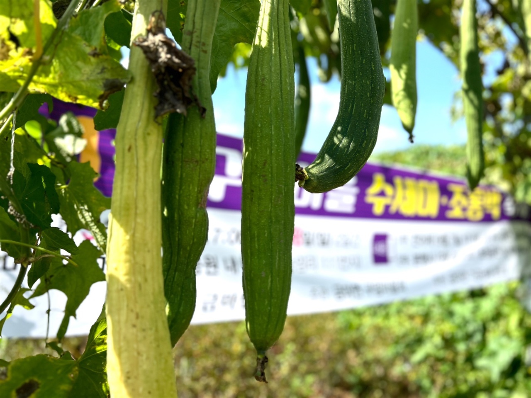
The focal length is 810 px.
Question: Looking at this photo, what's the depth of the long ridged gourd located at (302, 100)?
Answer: About 152.5 cm.

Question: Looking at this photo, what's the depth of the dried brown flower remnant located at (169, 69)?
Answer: About 80.4 cm.

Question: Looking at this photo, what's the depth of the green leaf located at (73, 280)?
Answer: About 109.8 cm.

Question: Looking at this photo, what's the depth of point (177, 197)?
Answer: About 84.0 cm.

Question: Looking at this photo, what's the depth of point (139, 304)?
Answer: About 77.8 cm.

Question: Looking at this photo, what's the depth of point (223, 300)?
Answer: About 199.8 cm.

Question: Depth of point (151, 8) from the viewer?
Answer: About 81.5 cm.

